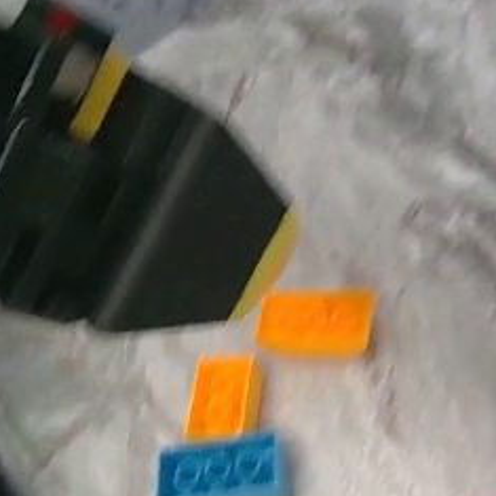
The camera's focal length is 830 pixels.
Prompt: If this image were mirrored top-to-bottom, would the blue brick at (218, 475) then be to the right or left of the orange-yellow brick at (326, 326)?
Response: left

Prompt: If someone said the blue brick at (218, 475) is to the right of the orange-yellow brick at (326, 326) in this photo, would they be right?
Response: no

